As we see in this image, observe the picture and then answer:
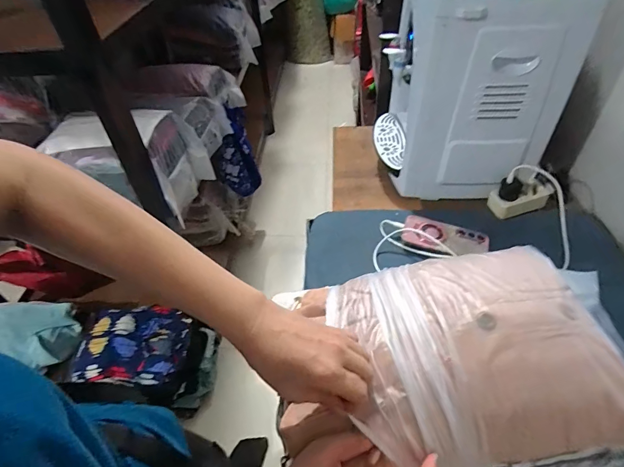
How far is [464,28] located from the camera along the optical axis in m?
0.616

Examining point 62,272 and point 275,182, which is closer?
point 62,272

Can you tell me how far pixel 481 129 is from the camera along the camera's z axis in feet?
2.413

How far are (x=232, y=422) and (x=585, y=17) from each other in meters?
1.402

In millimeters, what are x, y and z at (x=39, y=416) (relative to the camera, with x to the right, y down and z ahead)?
(-146, 98, 200)

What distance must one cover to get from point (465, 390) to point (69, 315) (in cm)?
134.7

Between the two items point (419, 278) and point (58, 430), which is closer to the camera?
point (58, 430)

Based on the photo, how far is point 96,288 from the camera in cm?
151.8

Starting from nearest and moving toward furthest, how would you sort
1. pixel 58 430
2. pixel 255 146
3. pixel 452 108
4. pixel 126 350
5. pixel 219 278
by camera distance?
pixel 58 430
pixel 219 278
pixel 452 108
pixel 126 350
pixel 255 146

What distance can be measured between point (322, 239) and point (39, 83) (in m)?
1.068

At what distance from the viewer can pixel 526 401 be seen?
1.141ft

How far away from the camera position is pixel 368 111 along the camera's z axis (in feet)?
6.031

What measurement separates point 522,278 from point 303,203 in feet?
6.946

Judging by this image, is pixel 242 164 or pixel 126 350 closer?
pixel 126 350

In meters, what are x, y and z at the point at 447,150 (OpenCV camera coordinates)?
(0.273, -0.170, 0.763)

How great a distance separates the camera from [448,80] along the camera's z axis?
2.290 feet

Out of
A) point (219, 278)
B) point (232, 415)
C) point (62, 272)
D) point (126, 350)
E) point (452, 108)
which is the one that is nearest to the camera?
point (219, 278)

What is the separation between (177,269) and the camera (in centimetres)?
30.6

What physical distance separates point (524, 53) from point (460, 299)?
1.595ft

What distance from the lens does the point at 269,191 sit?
8.128 feet

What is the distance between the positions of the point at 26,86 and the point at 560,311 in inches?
58.90

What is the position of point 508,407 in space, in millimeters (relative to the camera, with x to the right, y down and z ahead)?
(178, 158, 347)

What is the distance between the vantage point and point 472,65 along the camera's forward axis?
25.85 inches
